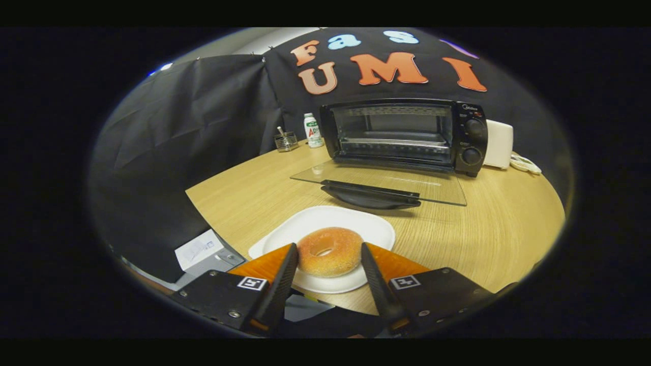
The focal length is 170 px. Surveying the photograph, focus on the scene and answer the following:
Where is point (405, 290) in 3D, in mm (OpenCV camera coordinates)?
(38, 58, 62)

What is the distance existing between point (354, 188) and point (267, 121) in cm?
123.4

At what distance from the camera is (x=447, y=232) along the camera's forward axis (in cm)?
16.7

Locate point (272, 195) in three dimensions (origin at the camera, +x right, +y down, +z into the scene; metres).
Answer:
(-0.127, 0.014, 0.353)

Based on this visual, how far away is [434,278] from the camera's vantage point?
0.067m

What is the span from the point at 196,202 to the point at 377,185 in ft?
1.784

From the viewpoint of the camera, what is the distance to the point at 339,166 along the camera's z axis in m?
0.432

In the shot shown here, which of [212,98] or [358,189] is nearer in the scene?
[358,189]

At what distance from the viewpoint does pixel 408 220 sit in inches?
8.01

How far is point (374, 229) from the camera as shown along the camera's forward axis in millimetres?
199

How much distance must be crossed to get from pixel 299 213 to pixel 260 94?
126.7 cm

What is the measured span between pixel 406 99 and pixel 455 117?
0.102m

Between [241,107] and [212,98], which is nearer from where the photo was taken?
[212,98]

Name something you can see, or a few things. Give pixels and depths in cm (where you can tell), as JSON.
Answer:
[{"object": "white box", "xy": [199, 250]}, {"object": "small white bottle", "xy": [313, 130], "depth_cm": 69.3}, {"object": "black toaster oven", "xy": [407, 133]}, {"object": "metal mesh holder", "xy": [286, 141]}, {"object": "sugared doughnut", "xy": [329, 251]}, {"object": "white plate", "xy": [351, 223], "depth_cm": 21.8}]

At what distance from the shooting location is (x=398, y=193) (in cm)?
19.5

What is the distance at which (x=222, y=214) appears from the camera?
0.320 metres

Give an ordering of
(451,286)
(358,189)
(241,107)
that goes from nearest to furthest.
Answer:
(451,286) → (358,189) → (241,107)

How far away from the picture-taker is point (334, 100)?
915 mm
